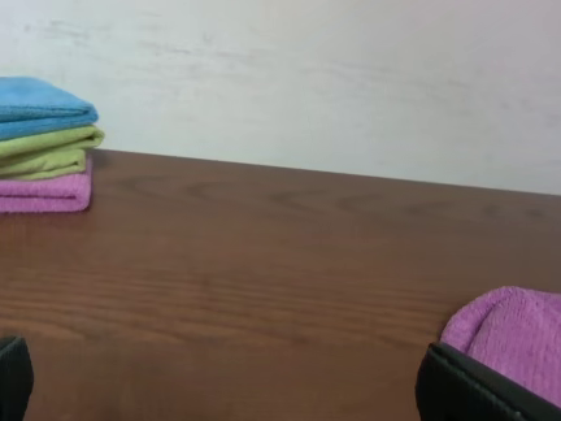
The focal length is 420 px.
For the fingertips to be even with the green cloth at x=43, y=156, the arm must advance 36 cm.
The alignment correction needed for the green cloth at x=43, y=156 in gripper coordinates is 19 cm left and 8 cm down.
